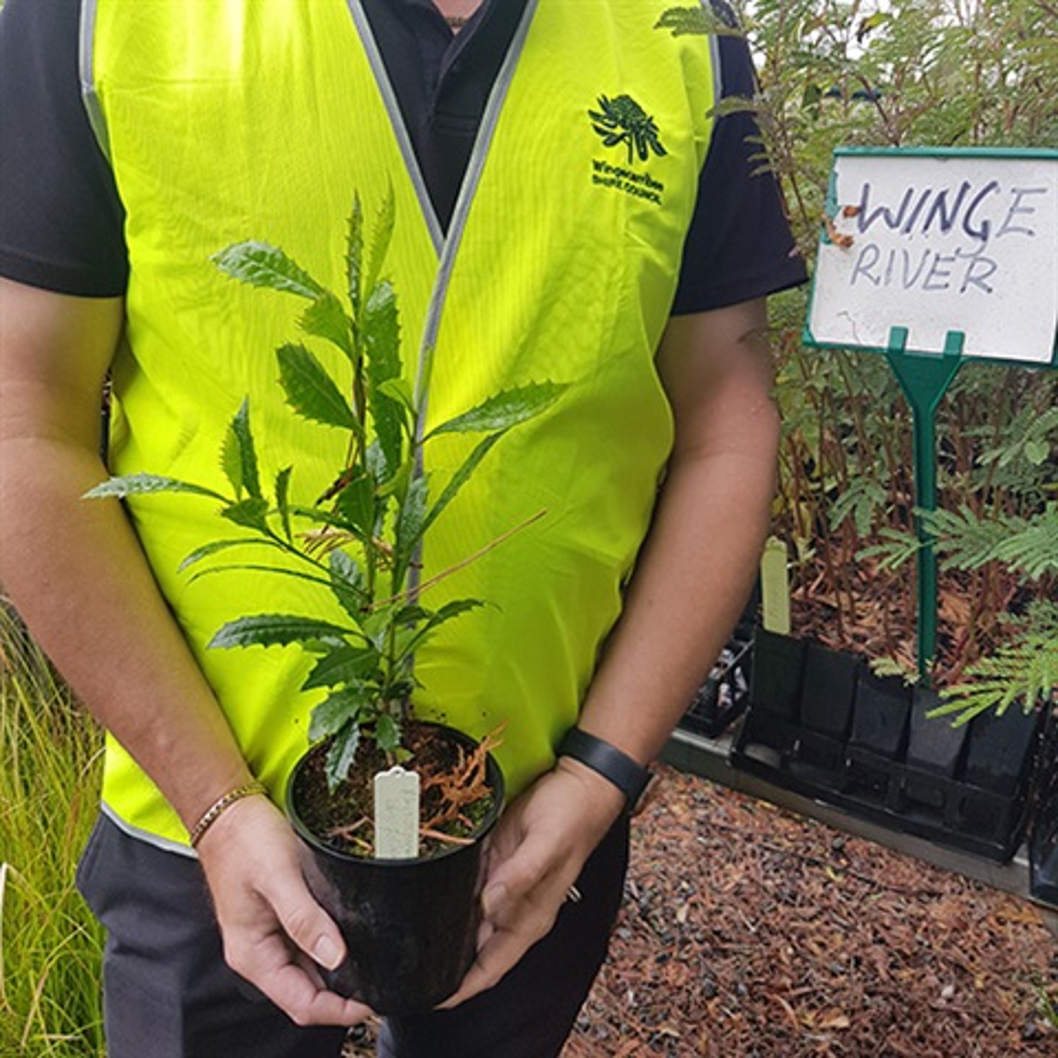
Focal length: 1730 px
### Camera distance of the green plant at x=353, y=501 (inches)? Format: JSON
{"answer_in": 39}

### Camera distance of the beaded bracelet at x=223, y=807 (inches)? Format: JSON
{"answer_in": 45}

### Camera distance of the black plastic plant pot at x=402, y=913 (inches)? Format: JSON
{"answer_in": 41}

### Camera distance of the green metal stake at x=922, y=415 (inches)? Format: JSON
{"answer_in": 50}

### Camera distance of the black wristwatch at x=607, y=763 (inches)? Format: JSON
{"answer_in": 49}

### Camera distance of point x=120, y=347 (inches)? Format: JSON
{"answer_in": 46}

